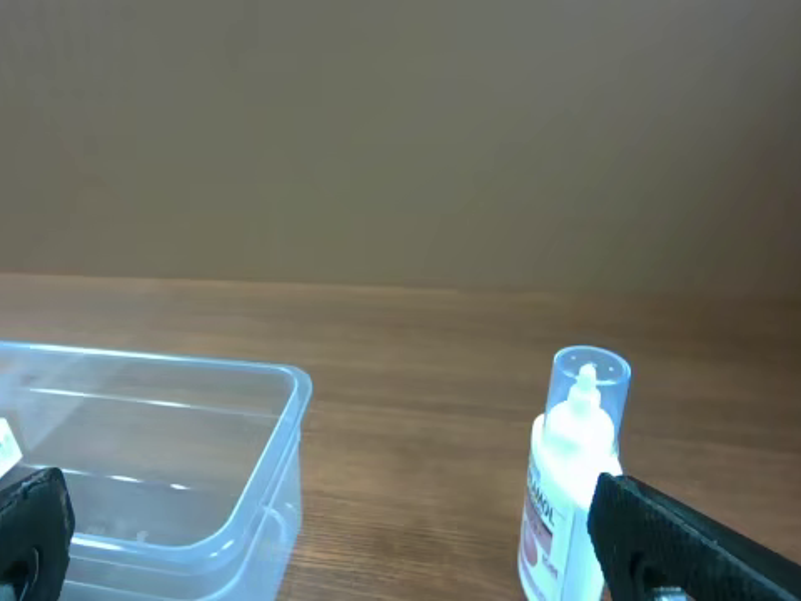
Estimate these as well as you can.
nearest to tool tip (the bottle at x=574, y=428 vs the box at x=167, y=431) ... the bottle
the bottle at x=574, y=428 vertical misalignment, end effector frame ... down by 2.8 inches
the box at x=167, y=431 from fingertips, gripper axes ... left by 4.4 inches, down by 5.7 inches and forward by 7.9 inches
